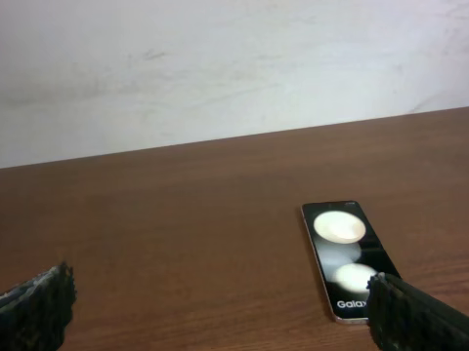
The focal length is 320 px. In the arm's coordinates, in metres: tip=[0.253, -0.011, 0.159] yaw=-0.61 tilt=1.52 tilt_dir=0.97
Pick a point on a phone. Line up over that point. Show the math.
Phone: at (349, 252)
Spot straight below the gripper: below the picture
Gap right in the picture ≈ 0.109 m
Gap up in the picture ≈ 0.181 m
Picture right, in the arm's axes = (cos(yaw), sin(yaw)) = (cos(-0.61), sin(-0.61)) = (0.820, -0.573)
Picture up, in the arm's axes = (-sin(yaw), cos(yaw)) = (0.573, 0.820)
Move = gap right · picture right + gap up · picture up = 0.109 · (0.820, -0.573) + 0.181 · (0.573, 0.820) = (0.193, 0.086) m
Goal = tip + move = (0.253, -0.011) + (0.193, 0.086) = (0.446, 0.075) m
Distance to move = √(0.193² + 0.086²) = 0.211 m
Lined up already (within 0.02 m)? 0.211 ≥ 0.02, so no
